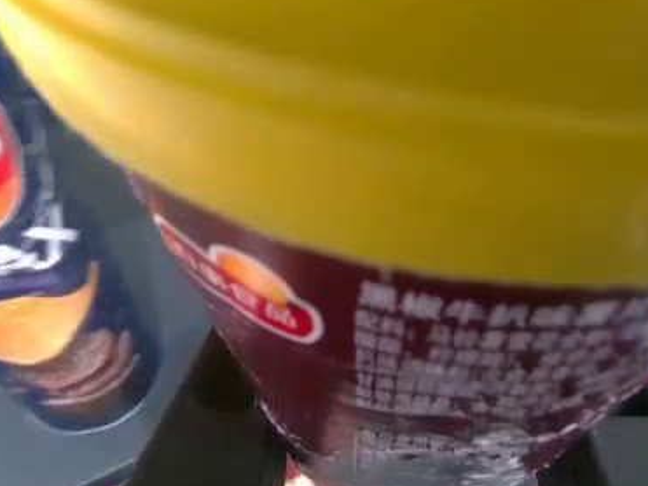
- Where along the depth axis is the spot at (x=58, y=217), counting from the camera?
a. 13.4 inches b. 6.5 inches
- b. 6.5 inches
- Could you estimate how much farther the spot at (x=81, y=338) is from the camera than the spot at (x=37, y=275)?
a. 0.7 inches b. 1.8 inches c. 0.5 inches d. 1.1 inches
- d. 1.1 inches
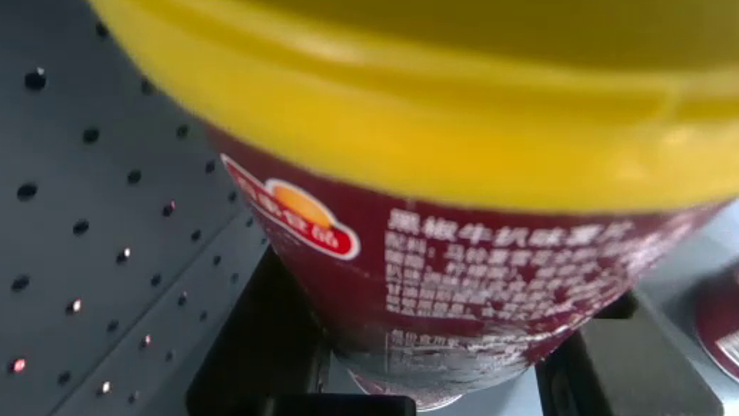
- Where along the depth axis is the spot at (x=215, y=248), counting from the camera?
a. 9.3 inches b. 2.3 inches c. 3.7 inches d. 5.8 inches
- a. 9.3 inches
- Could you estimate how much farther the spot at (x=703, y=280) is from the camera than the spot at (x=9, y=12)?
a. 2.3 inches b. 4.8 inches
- b. 4.8 inches
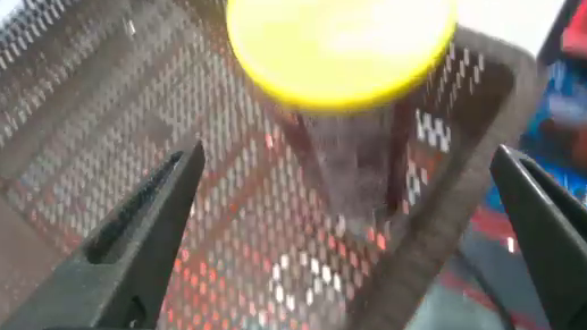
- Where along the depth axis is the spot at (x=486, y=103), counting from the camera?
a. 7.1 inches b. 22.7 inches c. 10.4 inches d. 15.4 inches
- c. 10.4 inches
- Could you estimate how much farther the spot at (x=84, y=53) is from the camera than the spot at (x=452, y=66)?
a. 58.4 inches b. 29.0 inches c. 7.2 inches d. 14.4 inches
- c. 7.2 inches
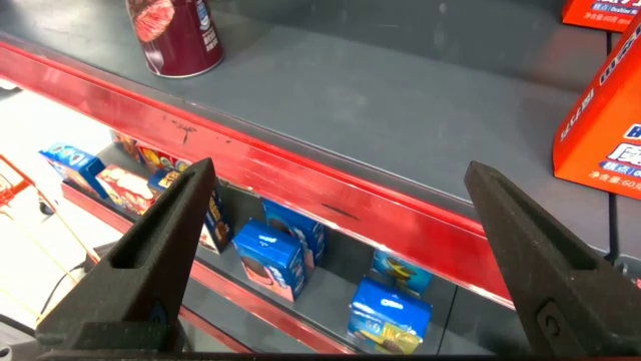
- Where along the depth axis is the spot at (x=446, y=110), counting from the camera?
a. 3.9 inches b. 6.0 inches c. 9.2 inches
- c. 9.2 inches
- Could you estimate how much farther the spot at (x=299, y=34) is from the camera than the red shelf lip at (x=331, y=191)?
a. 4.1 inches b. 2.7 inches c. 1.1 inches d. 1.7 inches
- a. 4.1 inches
